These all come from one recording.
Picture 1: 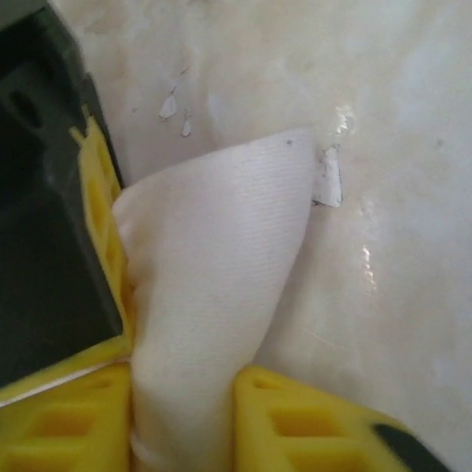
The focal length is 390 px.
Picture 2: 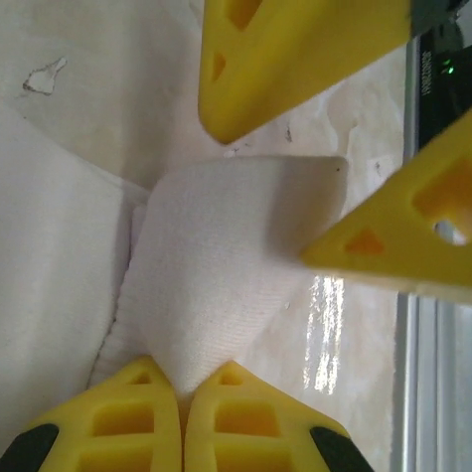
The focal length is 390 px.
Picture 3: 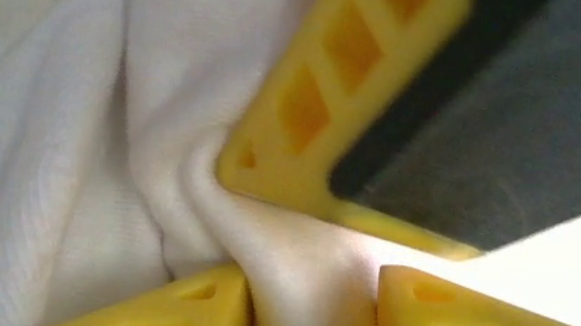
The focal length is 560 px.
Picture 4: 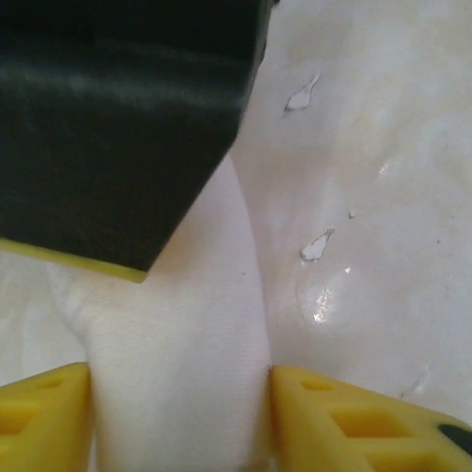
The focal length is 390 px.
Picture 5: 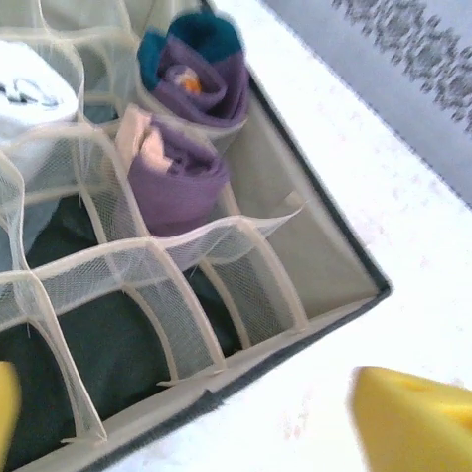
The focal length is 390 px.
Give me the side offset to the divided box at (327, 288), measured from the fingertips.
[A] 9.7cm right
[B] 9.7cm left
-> [A]
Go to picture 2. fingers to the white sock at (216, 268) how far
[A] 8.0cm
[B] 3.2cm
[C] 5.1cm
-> [B]
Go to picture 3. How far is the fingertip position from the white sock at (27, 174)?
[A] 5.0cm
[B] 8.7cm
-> [A]
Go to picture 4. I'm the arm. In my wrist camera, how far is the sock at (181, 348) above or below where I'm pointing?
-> 1.1cm up
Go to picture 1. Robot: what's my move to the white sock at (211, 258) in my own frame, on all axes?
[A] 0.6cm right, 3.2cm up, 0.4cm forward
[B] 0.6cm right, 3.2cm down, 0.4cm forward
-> [A]
